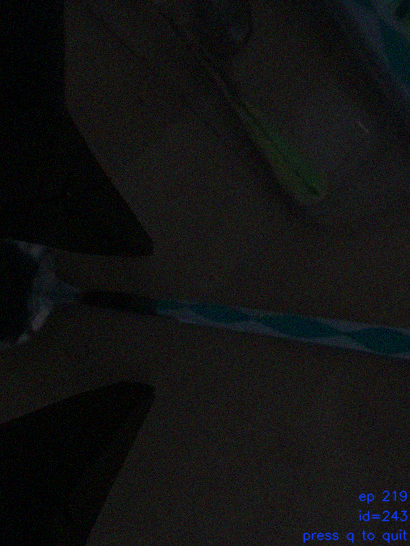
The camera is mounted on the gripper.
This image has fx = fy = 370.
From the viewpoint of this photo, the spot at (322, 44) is 13.1 centimetres away.
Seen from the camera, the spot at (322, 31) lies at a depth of 13.2 centimetres.
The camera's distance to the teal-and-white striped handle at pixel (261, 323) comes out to 11.7 centimetres.
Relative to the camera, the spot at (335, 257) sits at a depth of 12.5 centimetres.
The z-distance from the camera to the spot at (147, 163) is 11.7 centimetres.
